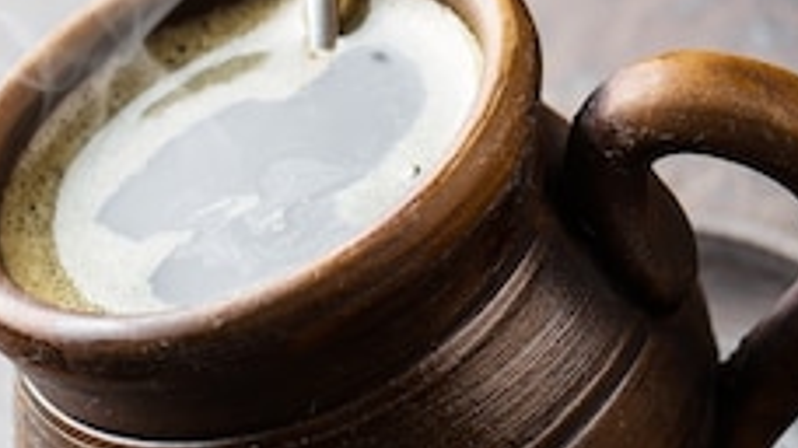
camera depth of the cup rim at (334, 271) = 37.1 centimetres
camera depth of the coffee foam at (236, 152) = 40.3 centimetres
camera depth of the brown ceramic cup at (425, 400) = 38.3 centimetres
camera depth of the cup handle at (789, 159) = 38.5 centimetres
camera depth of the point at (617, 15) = 55.6 centimetres
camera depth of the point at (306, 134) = 40.1 centimetres
